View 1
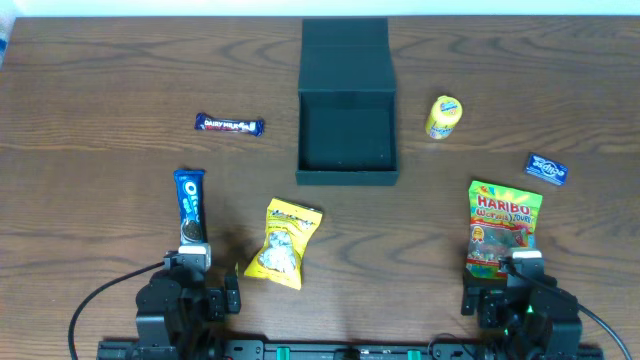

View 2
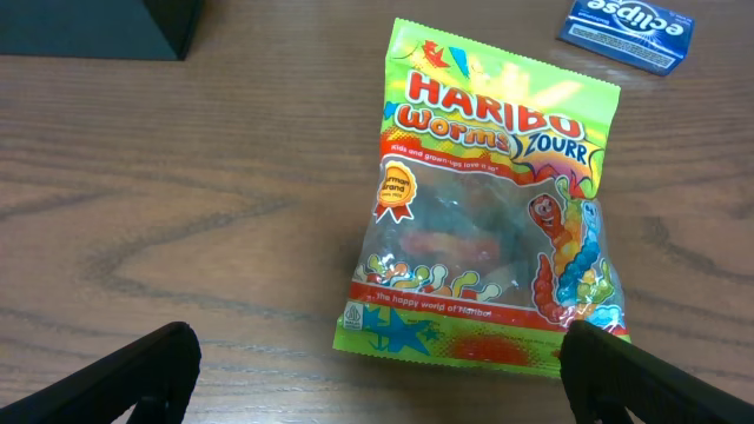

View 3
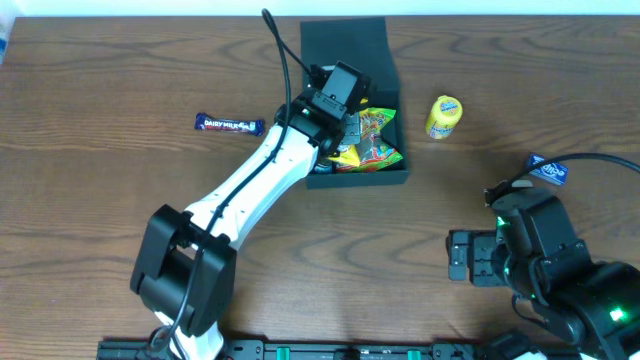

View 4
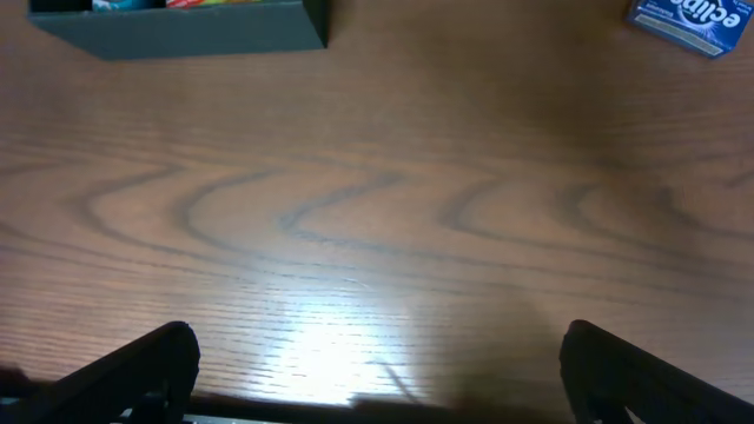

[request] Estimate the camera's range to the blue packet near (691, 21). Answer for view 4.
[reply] about 11.2 inches
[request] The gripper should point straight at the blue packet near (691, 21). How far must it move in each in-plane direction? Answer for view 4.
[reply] right by 9.3 inches, then up by 3.2 inches
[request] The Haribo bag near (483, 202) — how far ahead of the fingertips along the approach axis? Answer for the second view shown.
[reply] about 4.1 inches
